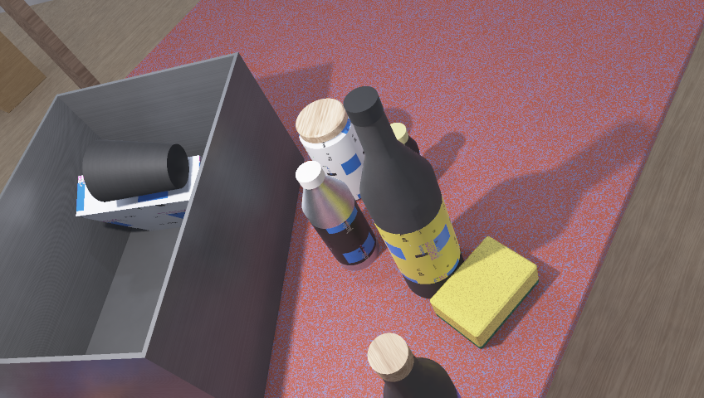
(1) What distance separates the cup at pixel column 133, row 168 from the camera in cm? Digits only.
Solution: 63.8
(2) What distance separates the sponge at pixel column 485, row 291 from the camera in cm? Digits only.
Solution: 59.4
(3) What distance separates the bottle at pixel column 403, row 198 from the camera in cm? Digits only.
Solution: 50.0
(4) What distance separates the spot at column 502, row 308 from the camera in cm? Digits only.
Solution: 57.9
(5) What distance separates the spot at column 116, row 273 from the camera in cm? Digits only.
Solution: 84.6
